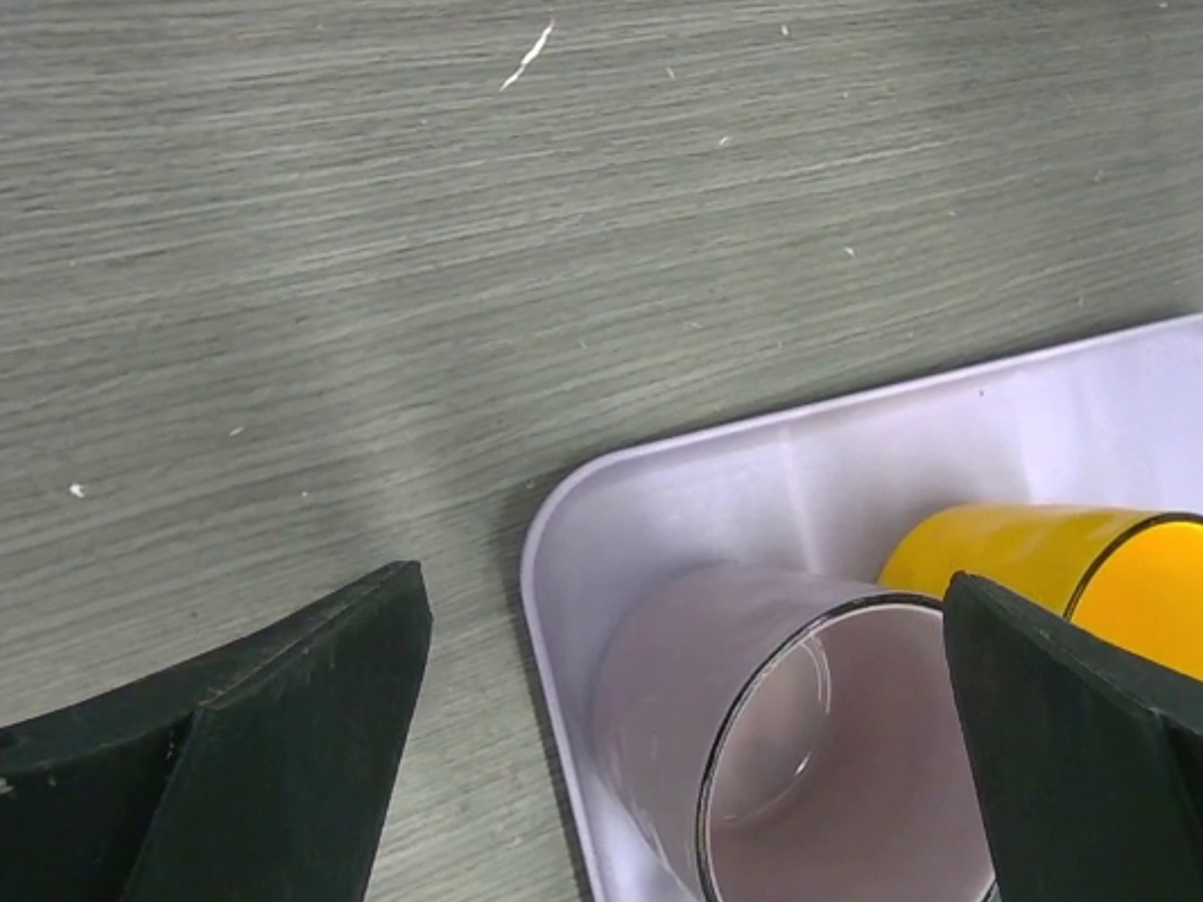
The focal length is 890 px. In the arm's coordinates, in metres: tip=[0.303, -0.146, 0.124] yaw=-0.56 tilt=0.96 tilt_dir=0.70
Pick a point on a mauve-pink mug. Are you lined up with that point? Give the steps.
Mauve-pink mug: at (774, 715)
Going straight down, the gripper lands at: (539, 553)
Offset right in the picture ≈ 0.074 m
Offset up in the picture ≈ -0.050 m
Picture right, in the arm's axes = (cos(yaw), sin(yaw)) = (cos(-0.56), sin(-0.56)) = (0.847, -0.531)
Picture up, in the arm's axes = (-sin(yaw), cos(yaw)) = (0.531, 0.847)
Move = offset right * picture right + offset up * picture up = 0.074 * (0.847, -0.531) + (-0.050) * (0.531, 0.847) = (0.036, -0.082) m
Goal = tip + move = (0.303, -0.146) + (0.036, -0.082) = (0.339, -0.228) m
Length of the move = sqrt(0.036^2 + (-0.082)^2) = 0.090 m
Lined up (within 0.02 m)? 0.090 >= 0.02, so no
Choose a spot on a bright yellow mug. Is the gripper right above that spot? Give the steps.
Bright yellow mug: at (1165, 586)
Going straight down, the gripper lands at: (539, 553)
Offset right in the picture ≈ 0.163 m
Offset up in the picture ≈ -0.008 m
Picture right, in the arm's axes = (cos(yaw), sin(yaw)) = (cos(-0.56), sin(-0.56)) = (0.847, -0.531)
Picture up, in the arm's axes = (-sin(yaw), cos(yaw)) = (0.531, 0.847)
Move = offset right * picture right + offset up * picture up = 0.163 * (0.847, -0.531) + (-0.008) * (0.531, 0.847) = (0.134, -0.093) m
Goal = tip + move = (0.303, -0.146) + (0.134, -0.093) = (0.437, -0.239) m
Length of the move = sqrt(0.134^2 + (-0.093)^2) = 0.163 m
Lined up (within 0.02 m)? 0.163 >= 0.02, so no
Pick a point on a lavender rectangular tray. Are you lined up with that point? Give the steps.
Lavender rectangular tray: at (1145, 417)
Going straight down, the gripper lands at: (539, 553)
Offset right in the picture ≈ 0.238 m
Offset up in the picture ≈ 0.050 m
Picture right, in the arm's axes = (cos(yaw), sin(yaw)) = (cos(-0.56), sin(-0.56)) = (0.847, -0.531)
Picture up, in the arm's axes = (-sin(yaw), cos(yaw)) = (0.531, 0.847)
Move = offset right * picture right + offset up * picture up = 0.238 * (0.847, -0.531) + 0.050 * (0.531, 0.847) = (0.228, -0.084) m
Goal = tip + move = (0.303, -0.146) + (0.228, -0.084) = (0.531, -0.230) m
Length of the move = sqrt(0.228^2 + (-0.084)^2) = 0.243 m
Lined up (within 0.02 m)? 0.243 >= 0.02, so no
